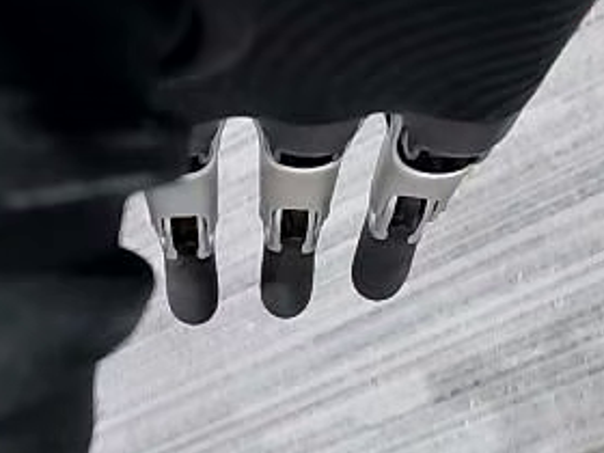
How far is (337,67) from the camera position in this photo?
74mm

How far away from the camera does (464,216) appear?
1.990 ft

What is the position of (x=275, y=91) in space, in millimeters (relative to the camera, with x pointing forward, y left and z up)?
(76, 3, 15)

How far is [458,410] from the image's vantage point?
0.55m

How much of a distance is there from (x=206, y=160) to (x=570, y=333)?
0.50 metres

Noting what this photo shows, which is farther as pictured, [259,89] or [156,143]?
[259,89]

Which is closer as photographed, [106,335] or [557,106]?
[106,335]

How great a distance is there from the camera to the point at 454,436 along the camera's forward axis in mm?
544

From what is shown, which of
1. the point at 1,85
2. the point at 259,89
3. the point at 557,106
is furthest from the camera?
the point at 557,106

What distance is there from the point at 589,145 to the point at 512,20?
0.58m

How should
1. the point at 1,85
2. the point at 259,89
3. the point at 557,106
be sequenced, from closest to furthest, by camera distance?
the point at 1,85 < the point at 259,89 < the point at 557,106

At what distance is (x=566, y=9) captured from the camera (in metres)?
0.08

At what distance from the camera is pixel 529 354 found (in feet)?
1.81

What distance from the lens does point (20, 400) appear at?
4.7cm

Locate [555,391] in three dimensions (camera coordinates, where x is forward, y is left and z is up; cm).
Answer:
(53.9, -20.7, -13.7)

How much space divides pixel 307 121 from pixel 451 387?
514mm

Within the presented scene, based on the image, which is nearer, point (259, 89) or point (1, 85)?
point (1, 85)

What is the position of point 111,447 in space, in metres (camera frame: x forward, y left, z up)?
(0.618, 0.195, -0.223)

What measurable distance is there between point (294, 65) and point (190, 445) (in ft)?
1.91

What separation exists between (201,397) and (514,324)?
29.3cm

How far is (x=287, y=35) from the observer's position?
0.07 metres

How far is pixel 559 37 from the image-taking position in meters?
0.09
